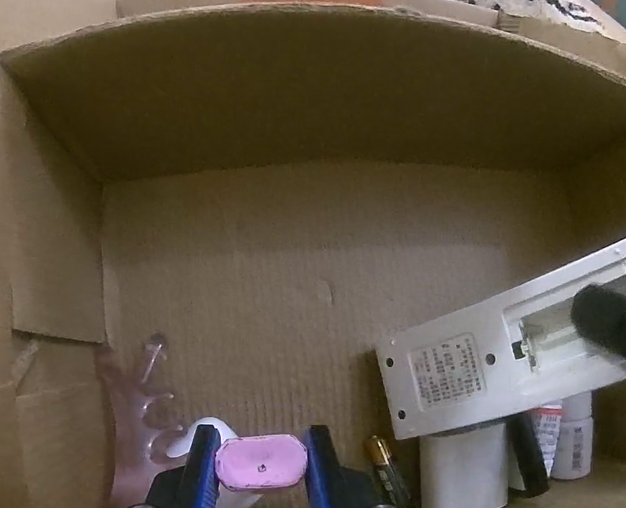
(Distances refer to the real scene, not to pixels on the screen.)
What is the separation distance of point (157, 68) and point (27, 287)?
80 mm

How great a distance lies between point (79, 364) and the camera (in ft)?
0.445

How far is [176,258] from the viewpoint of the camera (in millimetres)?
182

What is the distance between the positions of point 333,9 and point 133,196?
13.0 centimetres

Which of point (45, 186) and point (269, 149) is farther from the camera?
point (269, 149)

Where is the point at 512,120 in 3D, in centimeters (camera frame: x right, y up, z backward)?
(9.2, 6.5, -16.9)

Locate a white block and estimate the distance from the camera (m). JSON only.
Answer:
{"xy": [464, 475], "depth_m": 0.152}

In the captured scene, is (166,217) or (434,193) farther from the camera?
(434,193)

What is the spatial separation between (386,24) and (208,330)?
0.465ft

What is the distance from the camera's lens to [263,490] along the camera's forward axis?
0.098 metres

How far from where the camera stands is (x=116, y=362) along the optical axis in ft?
0.542

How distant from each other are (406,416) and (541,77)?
0.149 m

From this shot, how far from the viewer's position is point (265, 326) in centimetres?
18.1

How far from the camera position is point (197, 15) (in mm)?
100

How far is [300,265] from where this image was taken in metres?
0.190

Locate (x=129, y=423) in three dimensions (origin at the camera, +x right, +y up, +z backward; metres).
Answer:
(-0.075, -0.068, -0.147)

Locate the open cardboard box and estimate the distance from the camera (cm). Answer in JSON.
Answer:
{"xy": [51, 288], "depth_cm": 12.1}

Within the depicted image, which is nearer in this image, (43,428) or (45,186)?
(43,428)

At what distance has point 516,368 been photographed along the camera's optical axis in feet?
0.419

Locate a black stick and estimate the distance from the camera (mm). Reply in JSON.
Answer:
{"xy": [531, 455], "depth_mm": 151}
